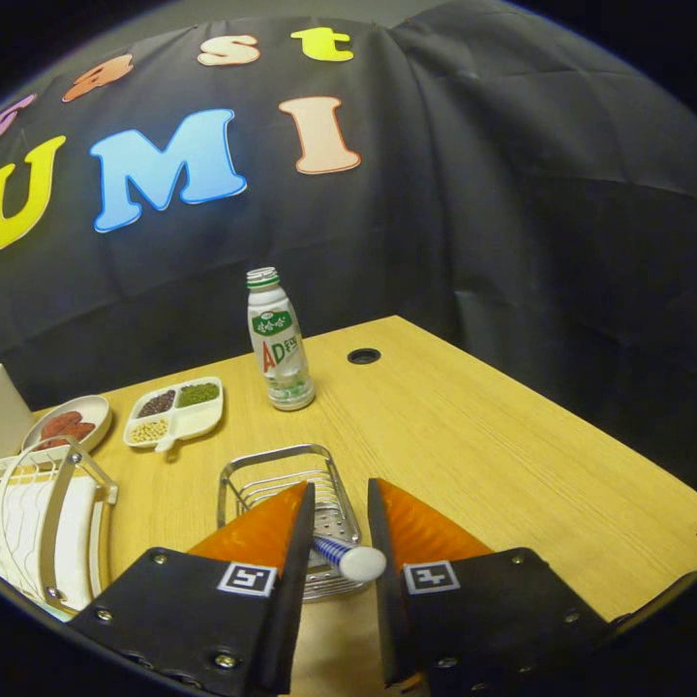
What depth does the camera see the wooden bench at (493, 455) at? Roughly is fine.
26 cm
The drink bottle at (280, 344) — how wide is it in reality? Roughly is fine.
6 cm
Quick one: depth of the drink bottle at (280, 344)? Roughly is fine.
35 cm
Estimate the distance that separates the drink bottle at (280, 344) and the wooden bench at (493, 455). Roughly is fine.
26 cm
